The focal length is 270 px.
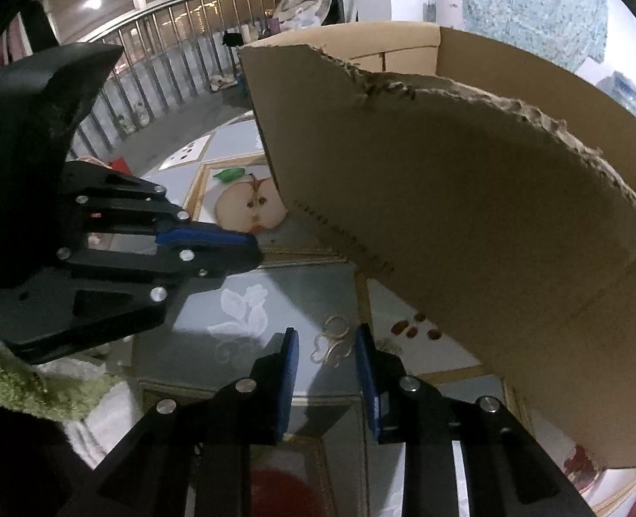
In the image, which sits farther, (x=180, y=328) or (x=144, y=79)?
(x=144, y=79)

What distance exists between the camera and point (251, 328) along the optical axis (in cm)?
13.6

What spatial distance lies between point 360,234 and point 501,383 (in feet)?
0.34

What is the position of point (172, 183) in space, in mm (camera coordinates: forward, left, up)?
(230, 145, 75)

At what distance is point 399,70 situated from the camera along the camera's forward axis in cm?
16.9

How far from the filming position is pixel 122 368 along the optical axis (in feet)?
0.42

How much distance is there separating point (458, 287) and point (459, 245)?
0.02 metres

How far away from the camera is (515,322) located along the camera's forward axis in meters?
0.07

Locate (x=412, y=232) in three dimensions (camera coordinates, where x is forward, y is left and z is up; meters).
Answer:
(0.092, -0.034, 0.010)

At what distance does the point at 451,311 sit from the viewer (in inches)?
4.06

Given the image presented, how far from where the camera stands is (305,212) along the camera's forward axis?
156mm

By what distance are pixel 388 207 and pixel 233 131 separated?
9.89 inches

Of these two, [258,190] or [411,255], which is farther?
[258,190]

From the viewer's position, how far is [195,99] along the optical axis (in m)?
1.85

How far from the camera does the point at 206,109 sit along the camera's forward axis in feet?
5.30

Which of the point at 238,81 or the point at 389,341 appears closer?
the point at 389,341

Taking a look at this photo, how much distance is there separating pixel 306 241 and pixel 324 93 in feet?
0.33

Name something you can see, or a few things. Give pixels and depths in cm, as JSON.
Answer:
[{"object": "gold trinket", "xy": [332, 341], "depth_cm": 12.7}]
